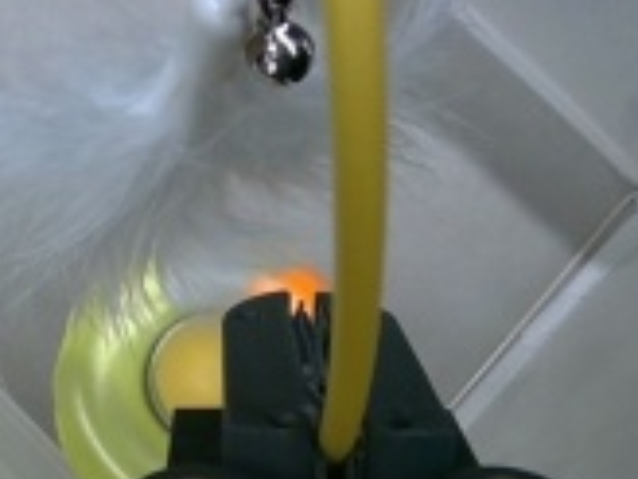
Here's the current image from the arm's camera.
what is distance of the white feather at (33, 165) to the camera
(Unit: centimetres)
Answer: Close to 36.3 centimetres.
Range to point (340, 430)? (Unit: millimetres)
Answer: Close to 83 millimetres.
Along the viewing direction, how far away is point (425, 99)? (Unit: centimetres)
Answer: It's 39.9 centimetres away.
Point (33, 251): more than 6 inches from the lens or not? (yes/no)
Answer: yes
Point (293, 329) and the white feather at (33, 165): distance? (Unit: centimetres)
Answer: Close to 27.7 centimetres.
